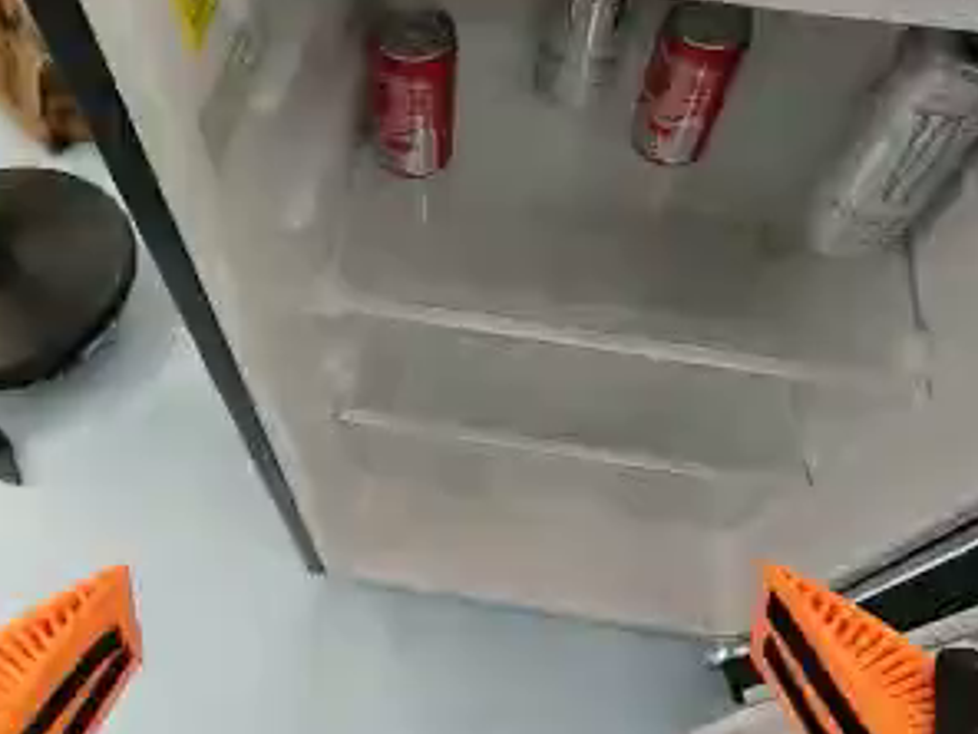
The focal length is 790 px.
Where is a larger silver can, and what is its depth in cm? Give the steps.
Position in the image: (920, 143)
Opposite edges: (868, 120), (955, 173)
Apparent size = √((955 − 868)² + (173 − 120)²) = 102 px
Real size ≈ 6.0 cm
Depth = focal length × real size / apparent size = 790 × 6.0 / 102 = 46.5 cm
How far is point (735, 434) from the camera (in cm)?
63.2
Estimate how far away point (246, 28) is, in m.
0.325
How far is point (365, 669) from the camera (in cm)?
76.9
